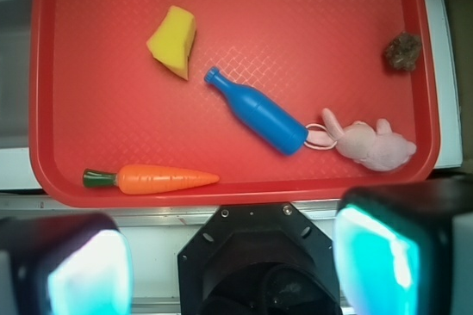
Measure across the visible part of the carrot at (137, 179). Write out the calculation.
Actual size: about 12.2 cm
Opposite edges: (83, 179), (218, 179)
Apparent size = 218 - 83 = 135 px
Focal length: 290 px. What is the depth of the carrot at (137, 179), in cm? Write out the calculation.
Distance from the camera = focal length * actual size / apparent size = 290 * 12.2 / 135 = 26.2 cm
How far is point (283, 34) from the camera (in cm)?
29.0
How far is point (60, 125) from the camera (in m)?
0.277
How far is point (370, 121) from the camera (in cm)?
28.7
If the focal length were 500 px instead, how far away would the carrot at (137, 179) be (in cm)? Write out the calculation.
Distance from the camera = focal length * actual size / apparent size = 500 * 12.2 / 135 = 45.2 cm
